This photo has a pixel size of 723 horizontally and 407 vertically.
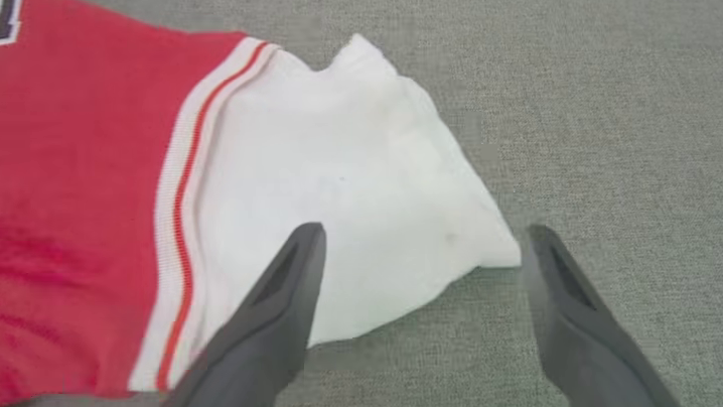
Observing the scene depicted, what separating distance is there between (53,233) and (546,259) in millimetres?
185

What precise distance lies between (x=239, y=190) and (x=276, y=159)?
1.9 centimetres

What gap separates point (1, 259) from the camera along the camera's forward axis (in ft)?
0.654

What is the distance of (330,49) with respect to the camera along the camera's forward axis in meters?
0.245

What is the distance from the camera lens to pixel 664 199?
19.7 centimetres

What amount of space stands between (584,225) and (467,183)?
0.052 metres

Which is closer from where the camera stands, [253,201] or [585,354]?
[585,354]

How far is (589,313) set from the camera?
3.07 inches

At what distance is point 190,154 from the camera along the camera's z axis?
0.209m

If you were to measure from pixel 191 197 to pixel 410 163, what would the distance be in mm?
86

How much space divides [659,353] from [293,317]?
0.487ft

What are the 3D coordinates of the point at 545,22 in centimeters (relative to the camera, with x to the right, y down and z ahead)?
(9.8, -9.7, 25.0)

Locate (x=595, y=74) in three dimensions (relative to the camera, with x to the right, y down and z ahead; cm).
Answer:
(11.6, -6.3, 23.1)

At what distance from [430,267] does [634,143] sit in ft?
0.368

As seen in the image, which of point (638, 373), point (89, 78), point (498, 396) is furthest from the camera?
point (89, 78)

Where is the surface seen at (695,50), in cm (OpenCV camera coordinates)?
(17.6, -8.0, 23.8)

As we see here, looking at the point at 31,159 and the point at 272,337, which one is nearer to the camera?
the point at 272,337

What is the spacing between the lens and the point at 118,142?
21.0cm

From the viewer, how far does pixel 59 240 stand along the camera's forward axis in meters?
0.200

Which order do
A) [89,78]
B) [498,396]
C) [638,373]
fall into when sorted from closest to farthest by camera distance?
1. [638,373]
2. [498,396]
3. [89,78]

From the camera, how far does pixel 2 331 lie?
0.620ft

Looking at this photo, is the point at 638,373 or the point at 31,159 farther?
the point at 31,159

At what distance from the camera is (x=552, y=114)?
22.0 cm
